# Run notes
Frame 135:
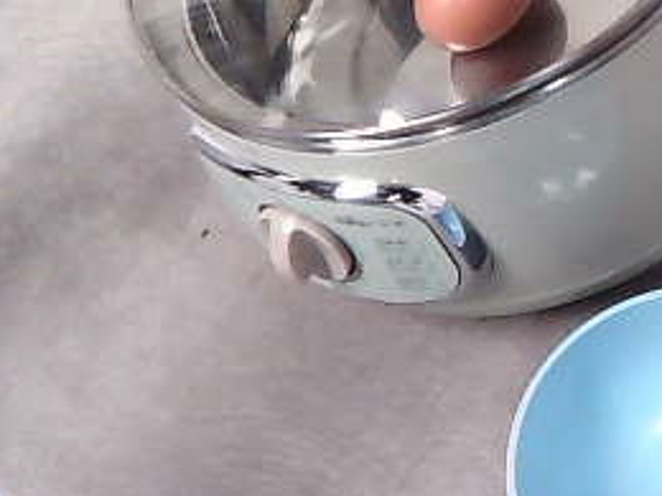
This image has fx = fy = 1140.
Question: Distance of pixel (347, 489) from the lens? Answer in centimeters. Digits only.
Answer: 45.3

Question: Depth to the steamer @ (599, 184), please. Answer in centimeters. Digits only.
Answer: 37.0

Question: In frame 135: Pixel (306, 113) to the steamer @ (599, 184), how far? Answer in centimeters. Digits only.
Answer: 14.7

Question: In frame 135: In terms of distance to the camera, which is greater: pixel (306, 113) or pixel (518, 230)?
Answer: pixel (306, 113)

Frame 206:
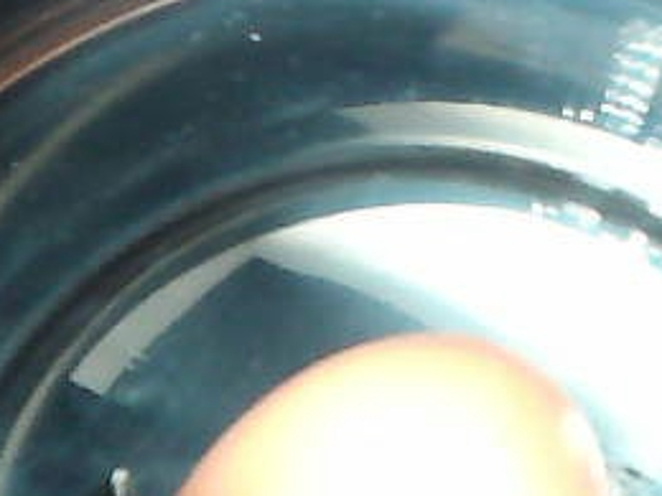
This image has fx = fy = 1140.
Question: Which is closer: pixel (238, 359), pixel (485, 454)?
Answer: pixel (485, 454)

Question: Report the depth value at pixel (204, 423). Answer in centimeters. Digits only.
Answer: 17.0

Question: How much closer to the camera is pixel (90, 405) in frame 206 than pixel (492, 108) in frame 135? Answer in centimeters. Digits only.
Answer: 17.4

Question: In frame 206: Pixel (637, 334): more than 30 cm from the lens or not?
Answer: No.

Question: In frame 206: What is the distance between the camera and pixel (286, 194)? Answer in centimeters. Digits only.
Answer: 17.0

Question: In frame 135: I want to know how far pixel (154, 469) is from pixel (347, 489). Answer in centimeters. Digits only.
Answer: 9.4

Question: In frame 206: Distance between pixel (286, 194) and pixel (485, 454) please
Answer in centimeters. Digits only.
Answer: 7.1

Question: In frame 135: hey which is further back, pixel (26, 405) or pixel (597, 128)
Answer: pixel (26, 405)

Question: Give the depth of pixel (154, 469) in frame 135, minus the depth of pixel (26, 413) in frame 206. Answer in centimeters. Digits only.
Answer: 33.1

